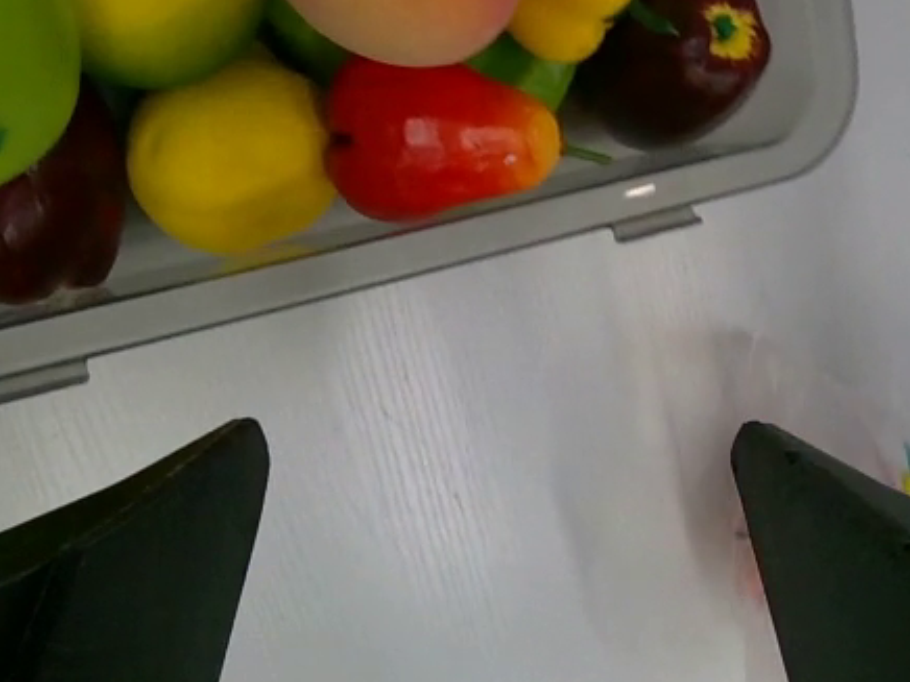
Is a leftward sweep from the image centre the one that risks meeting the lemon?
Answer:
yes
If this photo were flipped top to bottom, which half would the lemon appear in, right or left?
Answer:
left
